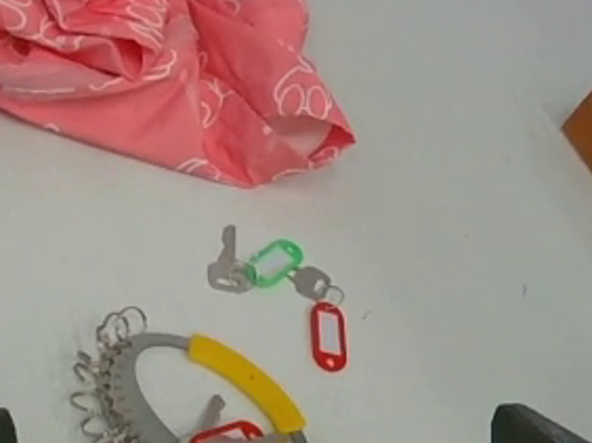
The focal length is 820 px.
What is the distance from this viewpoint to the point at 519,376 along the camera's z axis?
1.757 feet

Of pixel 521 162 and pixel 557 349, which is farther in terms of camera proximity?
pixel 521 162

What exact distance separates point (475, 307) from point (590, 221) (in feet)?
0.55

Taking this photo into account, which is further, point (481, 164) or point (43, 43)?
point (481, 164)

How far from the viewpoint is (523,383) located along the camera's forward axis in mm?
533

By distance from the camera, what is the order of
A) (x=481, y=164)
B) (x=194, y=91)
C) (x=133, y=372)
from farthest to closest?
1. (x=481, y=164)
2. (x=194, y=91)
3. (x=133, y=372)

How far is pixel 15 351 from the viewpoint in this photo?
0.42m

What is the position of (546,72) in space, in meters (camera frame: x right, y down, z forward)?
(0.232, -0.136, 0.790)

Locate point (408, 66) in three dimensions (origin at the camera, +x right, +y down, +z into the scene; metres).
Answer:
(0.094, -0.129, 0.714)

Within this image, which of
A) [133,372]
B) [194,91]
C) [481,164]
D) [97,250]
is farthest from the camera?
[481,164]

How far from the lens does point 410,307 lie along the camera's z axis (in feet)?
1.77

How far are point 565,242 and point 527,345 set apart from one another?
0.12 metres

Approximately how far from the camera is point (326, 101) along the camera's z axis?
21.33 inches

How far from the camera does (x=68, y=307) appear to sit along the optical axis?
448 millimetres

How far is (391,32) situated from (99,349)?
0.42m

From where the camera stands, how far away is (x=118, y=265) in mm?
478

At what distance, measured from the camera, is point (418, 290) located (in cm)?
55.2

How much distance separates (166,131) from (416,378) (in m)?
0.22

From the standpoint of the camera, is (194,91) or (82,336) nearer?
(82,336)

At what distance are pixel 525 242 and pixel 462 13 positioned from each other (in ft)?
0.90

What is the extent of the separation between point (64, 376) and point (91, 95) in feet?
0.61

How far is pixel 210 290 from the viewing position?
490 millimetres

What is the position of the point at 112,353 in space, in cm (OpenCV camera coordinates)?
(-10.0, 7.2, 43.7)
